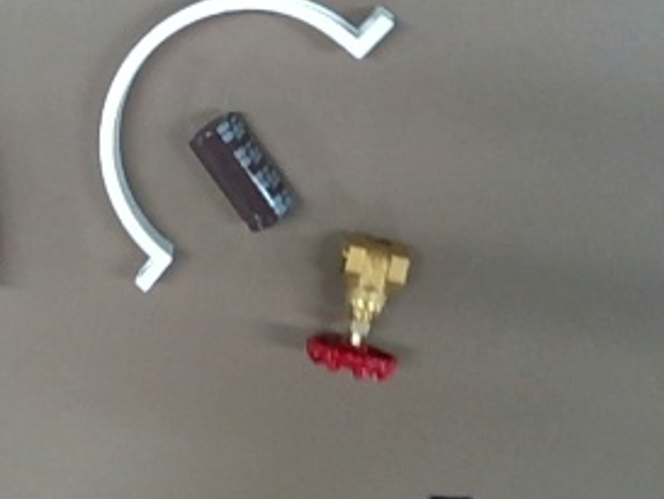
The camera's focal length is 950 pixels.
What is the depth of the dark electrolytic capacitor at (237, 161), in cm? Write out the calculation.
True size ≈ 6.4 cm
Edge pixels: (210, 122), (277, 220)
Size in the image = √((277 - 210)² + (220 - 122)²) = 119 px
Depth = focal length · true size / size in the image = 950 · 6.4 / 119 = 51.1 cm
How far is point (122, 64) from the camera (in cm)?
49.6
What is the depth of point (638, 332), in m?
0.539
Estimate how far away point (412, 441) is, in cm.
56.6
